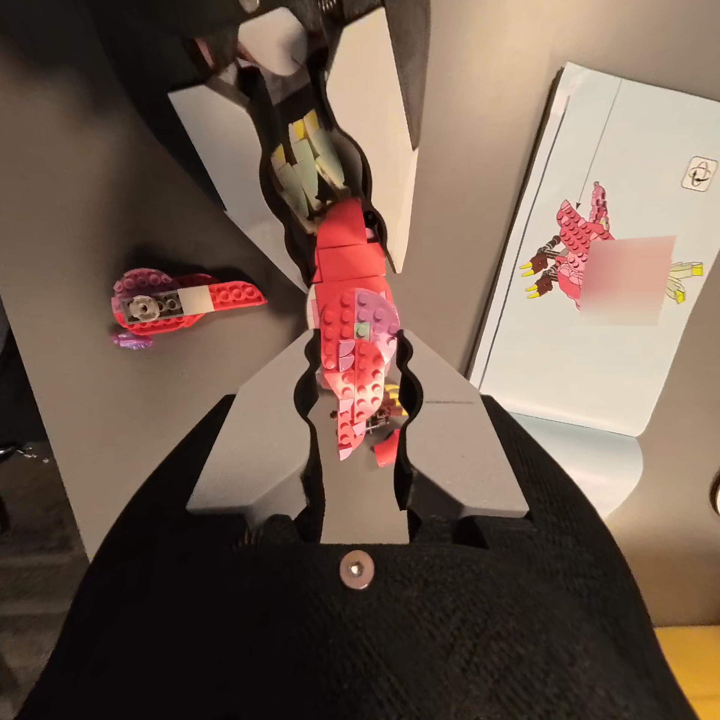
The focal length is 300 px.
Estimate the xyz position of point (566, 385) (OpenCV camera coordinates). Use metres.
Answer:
(0.139, 0.017, 0.203)

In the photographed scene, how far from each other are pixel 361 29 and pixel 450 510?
0.453 feet

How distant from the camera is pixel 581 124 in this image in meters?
0.17

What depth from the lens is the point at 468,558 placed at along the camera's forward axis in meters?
0.05

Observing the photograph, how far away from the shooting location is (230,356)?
205 millimetres

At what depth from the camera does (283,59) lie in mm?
116

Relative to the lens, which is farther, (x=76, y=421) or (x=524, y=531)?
(x=76, y=421)

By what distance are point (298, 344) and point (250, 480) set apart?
2.43 inches

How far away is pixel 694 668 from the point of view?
0.728 ft

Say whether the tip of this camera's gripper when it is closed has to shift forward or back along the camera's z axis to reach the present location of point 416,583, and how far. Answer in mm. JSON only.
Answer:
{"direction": "back", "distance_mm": 105}

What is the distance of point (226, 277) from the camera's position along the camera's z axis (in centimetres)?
19.3

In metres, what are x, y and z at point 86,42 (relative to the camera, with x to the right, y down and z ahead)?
(-0.148, -0.172, 0.164)

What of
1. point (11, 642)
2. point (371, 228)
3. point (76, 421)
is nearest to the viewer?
point (371, 228)

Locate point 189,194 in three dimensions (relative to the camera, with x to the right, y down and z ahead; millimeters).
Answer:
(-102, -100, 181)

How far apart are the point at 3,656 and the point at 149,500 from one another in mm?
2102

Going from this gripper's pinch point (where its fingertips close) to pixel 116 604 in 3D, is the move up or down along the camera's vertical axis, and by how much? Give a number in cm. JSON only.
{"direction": "down", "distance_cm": 5.4}

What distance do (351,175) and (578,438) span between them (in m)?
0.23

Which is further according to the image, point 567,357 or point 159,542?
point 567,357

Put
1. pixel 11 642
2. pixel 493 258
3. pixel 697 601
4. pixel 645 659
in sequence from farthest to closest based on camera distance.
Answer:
1. pixel 11 642
2. pixel 697 601
3. pixel 493 258
4. pixel 645 659

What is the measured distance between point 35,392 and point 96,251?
0.372 feet

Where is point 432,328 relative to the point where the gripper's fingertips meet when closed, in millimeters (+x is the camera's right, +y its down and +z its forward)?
(48, -7, 46)

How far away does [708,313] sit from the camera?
19.3 cm

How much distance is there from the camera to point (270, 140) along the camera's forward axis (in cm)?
12.1

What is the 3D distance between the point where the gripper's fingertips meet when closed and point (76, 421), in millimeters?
222

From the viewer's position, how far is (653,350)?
197 mm

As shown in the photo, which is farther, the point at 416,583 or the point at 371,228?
the point at 371,228

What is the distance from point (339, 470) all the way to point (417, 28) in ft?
0.75
